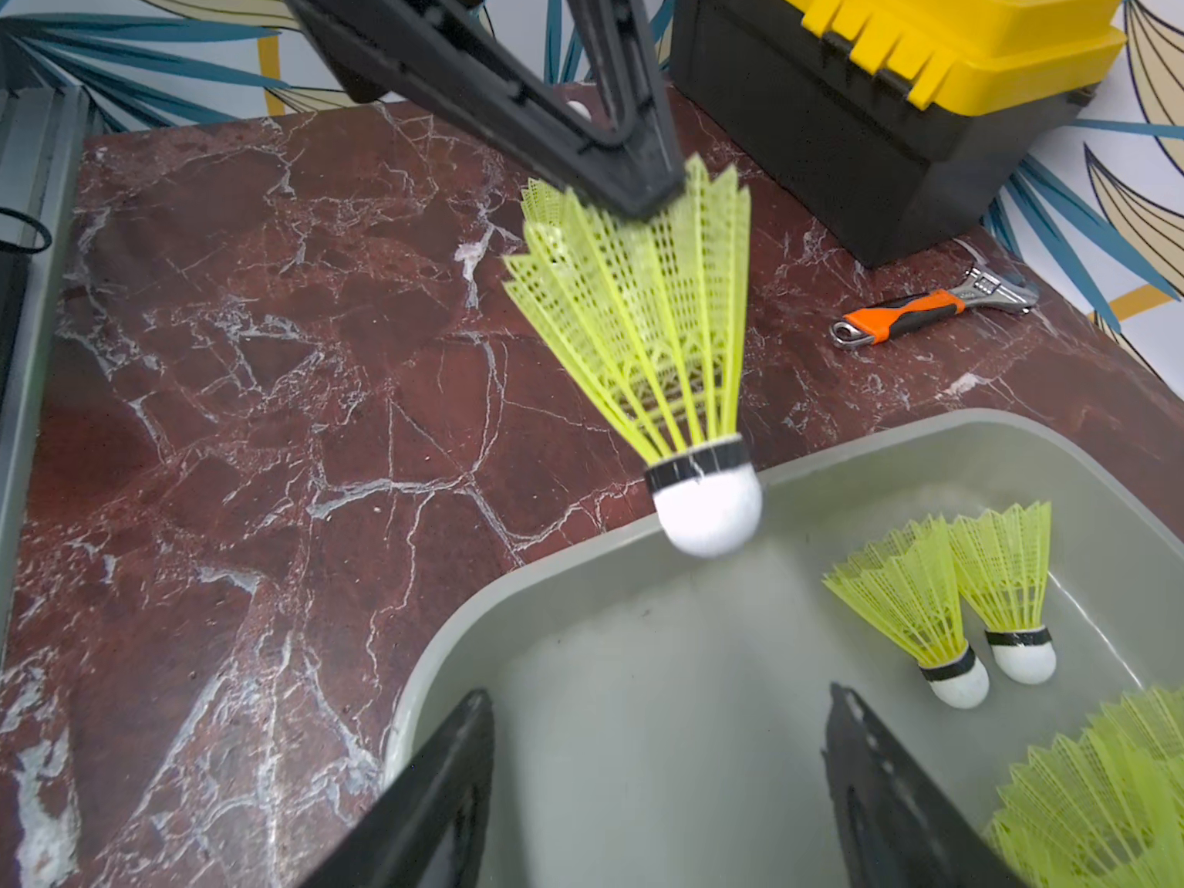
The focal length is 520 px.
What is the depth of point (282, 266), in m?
0.368
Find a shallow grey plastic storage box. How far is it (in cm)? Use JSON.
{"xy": [657, 664], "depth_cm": 25.0}
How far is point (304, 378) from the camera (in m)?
0.320
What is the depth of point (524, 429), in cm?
31.8
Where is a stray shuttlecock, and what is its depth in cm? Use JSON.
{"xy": [1084, 828], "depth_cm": 23.0}
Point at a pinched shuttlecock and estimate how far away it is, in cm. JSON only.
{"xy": [1002, 542], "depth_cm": 25.4}
